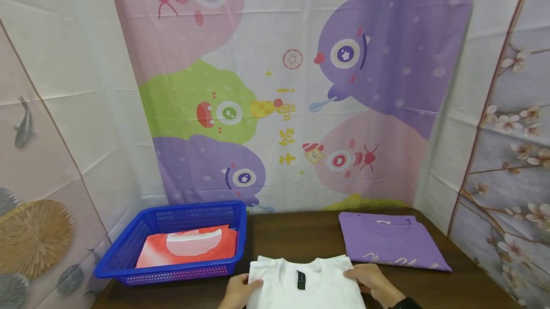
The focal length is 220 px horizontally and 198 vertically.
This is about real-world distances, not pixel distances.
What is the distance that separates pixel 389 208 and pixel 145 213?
899 mm

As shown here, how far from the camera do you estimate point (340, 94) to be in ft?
2.174

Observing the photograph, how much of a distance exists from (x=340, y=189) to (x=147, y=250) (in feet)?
2.222

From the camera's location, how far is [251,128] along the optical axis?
69.9 centimetres

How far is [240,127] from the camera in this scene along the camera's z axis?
0.698m

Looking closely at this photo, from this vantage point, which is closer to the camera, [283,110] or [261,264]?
[261,264]

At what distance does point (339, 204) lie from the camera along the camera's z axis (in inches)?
34.11

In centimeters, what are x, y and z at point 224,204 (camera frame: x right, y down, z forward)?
(-18.2, 18.9, 74.7)

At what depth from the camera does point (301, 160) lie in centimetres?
77.1

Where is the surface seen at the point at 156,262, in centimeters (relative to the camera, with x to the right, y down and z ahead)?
(-33.9, 33.4, 60.7)

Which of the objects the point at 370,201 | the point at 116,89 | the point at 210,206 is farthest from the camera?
the point at 370,201

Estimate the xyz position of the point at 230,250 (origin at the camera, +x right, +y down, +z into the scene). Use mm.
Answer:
(-141, 319, 648)

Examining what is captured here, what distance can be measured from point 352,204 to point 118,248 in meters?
0.788

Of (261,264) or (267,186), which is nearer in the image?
(261,264)

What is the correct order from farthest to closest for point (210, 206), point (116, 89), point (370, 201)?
point (370, 201)
point (210, 206)
point (116, 89)

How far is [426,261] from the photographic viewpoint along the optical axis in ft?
1.902

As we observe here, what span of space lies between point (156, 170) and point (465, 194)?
3.007ft

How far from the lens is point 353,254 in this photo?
617 millimetres

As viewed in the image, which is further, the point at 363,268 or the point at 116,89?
the point at 116,89

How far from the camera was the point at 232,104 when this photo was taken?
66.4 centimetres

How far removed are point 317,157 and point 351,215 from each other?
25.8 centimetres

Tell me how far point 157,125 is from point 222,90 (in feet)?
0.856

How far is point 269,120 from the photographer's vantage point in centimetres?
69.3
